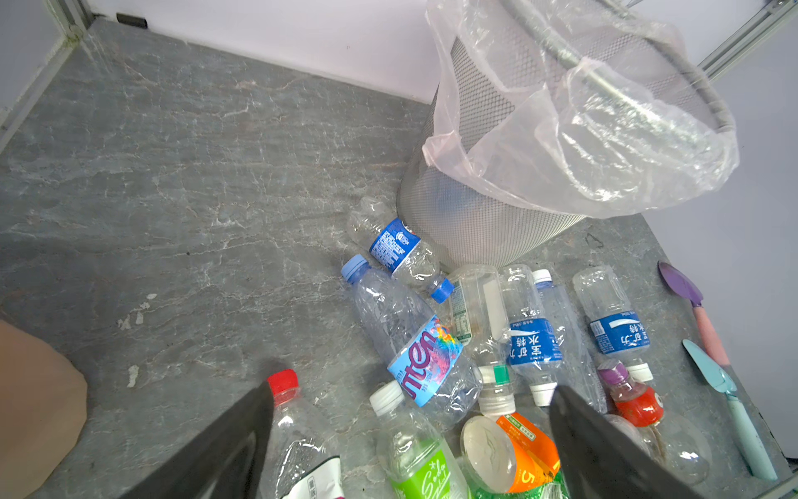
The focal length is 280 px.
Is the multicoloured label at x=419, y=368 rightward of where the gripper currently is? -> Yes.
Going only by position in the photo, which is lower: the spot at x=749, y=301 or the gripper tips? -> The gripper tips.
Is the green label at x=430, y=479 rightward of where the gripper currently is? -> Yes.
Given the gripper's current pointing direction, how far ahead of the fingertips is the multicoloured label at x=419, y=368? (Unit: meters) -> 0.140
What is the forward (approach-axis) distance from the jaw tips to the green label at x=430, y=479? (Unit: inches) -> 2.7
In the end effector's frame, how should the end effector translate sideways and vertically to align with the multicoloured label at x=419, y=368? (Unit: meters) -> right by 0.018, down by 0.143
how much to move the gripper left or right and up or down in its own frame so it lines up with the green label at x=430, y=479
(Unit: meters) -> right by 0.024, down by 0.187
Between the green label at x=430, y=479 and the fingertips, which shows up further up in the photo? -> The fingertips.
